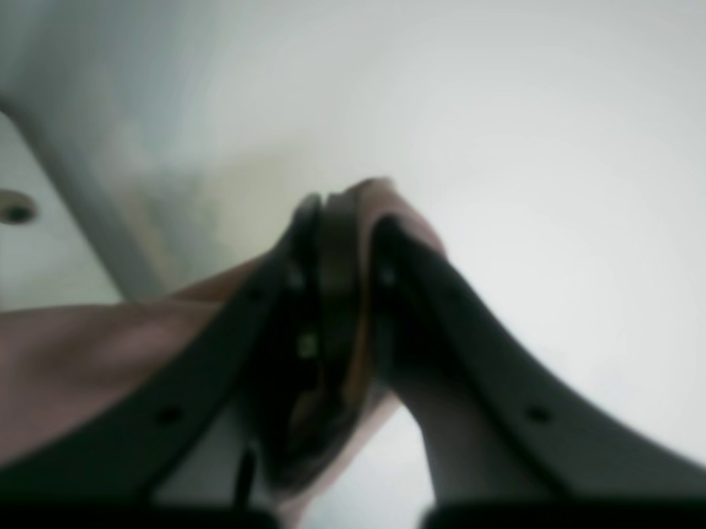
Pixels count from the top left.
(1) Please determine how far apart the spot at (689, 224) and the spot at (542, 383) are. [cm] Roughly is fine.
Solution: Around 50cm
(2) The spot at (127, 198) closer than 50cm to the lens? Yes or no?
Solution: No
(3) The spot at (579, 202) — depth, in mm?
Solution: Around 492mm
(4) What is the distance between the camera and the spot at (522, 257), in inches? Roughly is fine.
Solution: Around 21in
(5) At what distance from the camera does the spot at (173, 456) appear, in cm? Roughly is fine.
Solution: Around 5cm
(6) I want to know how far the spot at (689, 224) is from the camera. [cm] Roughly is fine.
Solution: Around 45cm
